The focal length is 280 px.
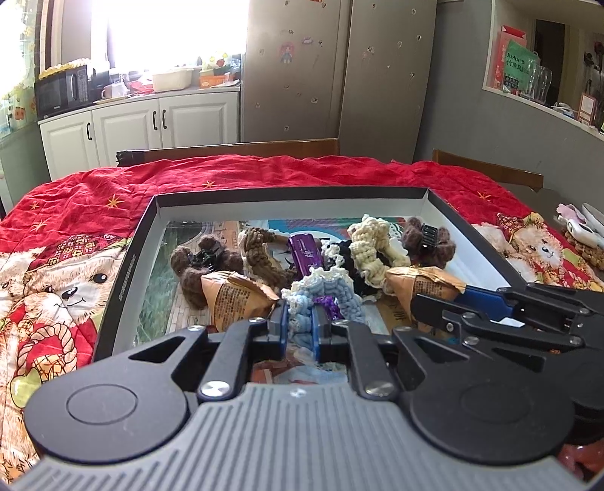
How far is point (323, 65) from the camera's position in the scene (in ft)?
3.497

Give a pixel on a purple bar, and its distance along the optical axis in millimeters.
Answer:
[306, 253], 214 millimeters

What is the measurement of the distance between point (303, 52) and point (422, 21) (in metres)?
0.660

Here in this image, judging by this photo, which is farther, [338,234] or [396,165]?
[396,165]

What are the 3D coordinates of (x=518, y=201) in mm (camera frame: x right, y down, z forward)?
(428, -76, 421)

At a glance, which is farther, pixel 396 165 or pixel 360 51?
pixel 360 51

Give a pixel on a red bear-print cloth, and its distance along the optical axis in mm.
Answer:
(94, 204), 307 mm

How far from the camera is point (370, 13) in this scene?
3.073 ft

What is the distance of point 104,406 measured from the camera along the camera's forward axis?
4.4 centimetres

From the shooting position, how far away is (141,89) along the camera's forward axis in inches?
52.41

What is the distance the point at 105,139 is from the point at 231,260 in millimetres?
1688

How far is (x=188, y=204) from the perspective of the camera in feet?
0.885

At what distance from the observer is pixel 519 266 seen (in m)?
0.268

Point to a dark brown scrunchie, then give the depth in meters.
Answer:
[261, 253], 0.203 meters

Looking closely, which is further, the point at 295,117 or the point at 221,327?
the point at 295,117

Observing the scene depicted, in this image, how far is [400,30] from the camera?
39.38 inches

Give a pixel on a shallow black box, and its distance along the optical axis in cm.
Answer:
(287, 193), 29.0 cm

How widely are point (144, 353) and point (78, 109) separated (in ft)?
6.017

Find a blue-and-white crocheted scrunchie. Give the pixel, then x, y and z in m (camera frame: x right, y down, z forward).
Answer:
[321, 291], at (0.013, 0.030, 0.164)

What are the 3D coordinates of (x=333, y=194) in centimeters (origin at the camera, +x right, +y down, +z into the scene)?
(3.7, -4.9, 30.1)

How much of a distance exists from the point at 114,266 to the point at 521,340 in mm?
304

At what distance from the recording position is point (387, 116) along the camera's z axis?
1257mm
